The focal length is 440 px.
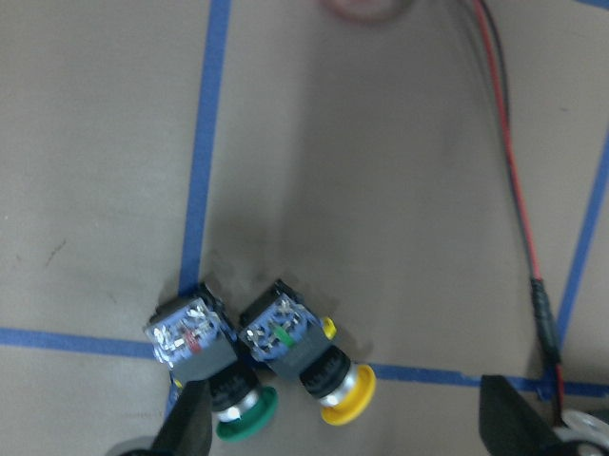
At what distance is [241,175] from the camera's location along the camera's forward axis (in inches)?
9.48

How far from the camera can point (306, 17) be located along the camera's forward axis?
0.755ft

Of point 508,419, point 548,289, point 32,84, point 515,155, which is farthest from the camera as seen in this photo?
point 548,289

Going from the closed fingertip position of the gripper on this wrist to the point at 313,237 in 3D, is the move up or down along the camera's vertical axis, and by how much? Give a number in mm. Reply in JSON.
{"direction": "up", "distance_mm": 53}

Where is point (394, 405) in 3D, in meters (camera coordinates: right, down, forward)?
(0.056, 0.113, 0.284)

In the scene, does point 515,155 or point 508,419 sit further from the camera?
point 515,155

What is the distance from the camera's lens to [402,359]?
0.278 m

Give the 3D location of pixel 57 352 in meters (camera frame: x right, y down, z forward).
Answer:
(-0.139, 0.069, 0.245)

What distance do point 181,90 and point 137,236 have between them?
8.1 cm

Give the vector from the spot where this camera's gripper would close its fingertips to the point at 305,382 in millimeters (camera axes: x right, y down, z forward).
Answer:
(-13, 27, 83)

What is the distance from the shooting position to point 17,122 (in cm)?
22.0

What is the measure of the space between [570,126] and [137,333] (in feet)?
0.923

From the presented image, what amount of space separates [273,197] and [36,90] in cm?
12.9

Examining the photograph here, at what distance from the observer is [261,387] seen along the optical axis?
0.798 ft

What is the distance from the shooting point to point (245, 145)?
238 millimetres

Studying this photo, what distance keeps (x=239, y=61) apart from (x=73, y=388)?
8.03 inches

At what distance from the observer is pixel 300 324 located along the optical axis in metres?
0.232

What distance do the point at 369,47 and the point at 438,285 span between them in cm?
14.4

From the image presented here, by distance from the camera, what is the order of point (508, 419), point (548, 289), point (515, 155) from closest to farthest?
point (508, 419) → point (515, 155) → point (548, 289)

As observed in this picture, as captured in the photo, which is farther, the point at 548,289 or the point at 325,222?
the point at 548,289

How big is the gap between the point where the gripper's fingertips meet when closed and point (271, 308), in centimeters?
7.7

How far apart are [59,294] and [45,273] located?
0.013 meters

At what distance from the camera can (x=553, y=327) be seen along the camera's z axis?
28.5 cm

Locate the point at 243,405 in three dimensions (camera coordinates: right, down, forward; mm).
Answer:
(-34, 93, 233)

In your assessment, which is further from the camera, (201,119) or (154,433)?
(154,433)

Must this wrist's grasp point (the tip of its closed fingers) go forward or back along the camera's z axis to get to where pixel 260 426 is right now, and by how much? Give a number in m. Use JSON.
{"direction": "forward", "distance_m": 0.076}

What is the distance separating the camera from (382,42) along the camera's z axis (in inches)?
9.37
